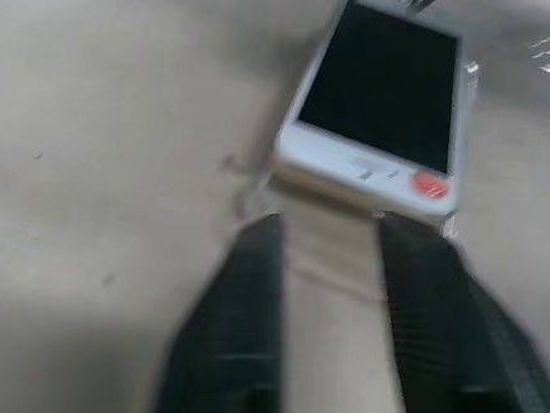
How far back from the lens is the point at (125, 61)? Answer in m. 0.171 metres
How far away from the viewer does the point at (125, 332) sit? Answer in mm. 109 millimetres
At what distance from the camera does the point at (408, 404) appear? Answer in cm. 7.2 centimetres
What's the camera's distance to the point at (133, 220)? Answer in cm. 12.9 centimetres
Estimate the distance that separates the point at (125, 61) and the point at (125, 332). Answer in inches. 4.0 inches
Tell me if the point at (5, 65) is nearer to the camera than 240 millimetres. Yes
